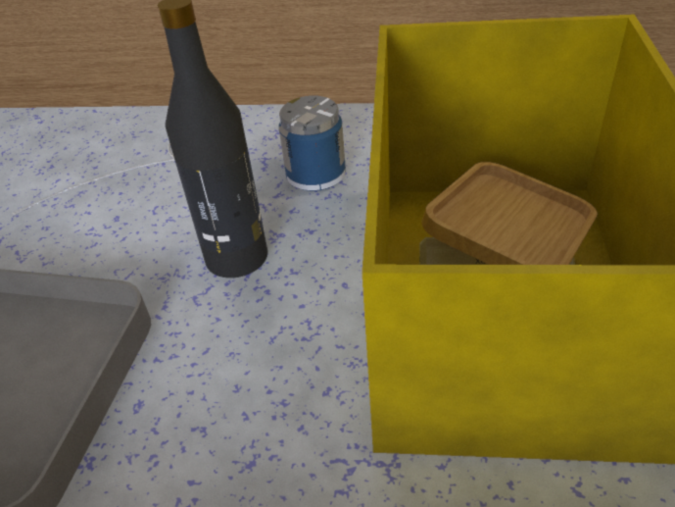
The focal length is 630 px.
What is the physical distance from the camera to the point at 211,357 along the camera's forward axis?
0.643 m

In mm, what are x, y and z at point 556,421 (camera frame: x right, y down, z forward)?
(172, 132, 497)

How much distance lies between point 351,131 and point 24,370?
1.785 feet

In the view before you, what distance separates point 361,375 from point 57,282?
14.03 inches

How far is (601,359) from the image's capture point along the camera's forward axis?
1.452ft

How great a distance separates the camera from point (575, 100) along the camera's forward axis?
0.716 metres

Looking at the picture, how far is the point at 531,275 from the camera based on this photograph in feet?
1.292

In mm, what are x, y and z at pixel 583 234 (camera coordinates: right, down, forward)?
(238, -18, 616)

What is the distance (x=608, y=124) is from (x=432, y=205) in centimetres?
25.5

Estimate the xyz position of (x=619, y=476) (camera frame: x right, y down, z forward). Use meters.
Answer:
(0.232, 0.183, 0.521)

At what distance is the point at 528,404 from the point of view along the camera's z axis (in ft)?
1.592

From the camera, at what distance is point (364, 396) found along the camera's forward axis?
1.954 ft

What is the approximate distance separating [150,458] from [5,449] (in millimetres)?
139

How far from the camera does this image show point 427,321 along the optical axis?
16.93 inches

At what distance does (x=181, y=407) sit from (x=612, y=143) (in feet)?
1.742

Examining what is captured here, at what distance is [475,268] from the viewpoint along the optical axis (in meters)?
0.400

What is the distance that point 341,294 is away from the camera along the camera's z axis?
2.284 ft

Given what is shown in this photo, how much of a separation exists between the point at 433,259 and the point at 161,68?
2.298m
